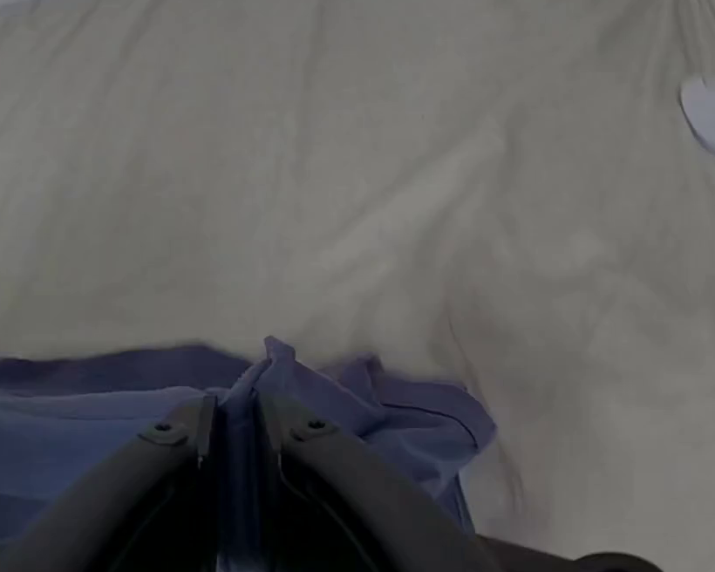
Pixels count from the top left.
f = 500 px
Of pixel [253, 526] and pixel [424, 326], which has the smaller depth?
pixel [253, 526]
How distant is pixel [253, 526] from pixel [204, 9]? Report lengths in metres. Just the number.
0.666
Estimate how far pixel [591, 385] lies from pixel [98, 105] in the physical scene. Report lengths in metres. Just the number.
0.531
